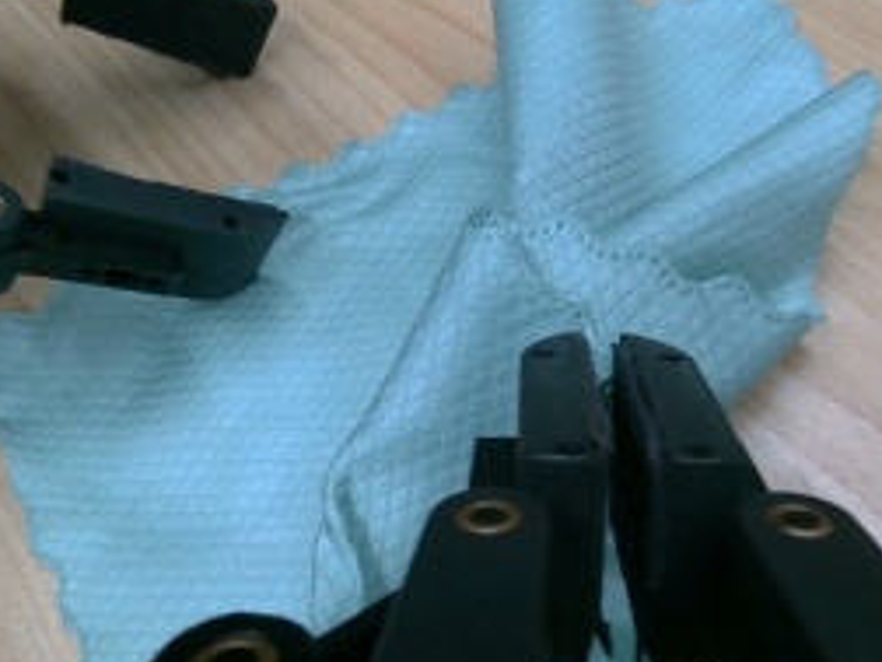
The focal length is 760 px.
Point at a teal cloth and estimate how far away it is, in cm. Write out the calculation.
Pixel: (232, 429)
Edge pixels: (26, 507), (821, 64)
Size in pixels = √((821 - 26)² + (507 - 64)²) = 910 px
Physical size ≈ 18.6 cm
Depth = focal length · physical size / size in pixels = 760 · 18.6 / 910 = 15.5 cm
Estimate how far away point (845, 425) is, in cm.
13.6
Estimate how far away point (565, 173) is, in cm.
12.1
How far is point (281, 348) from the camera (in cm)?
15.3
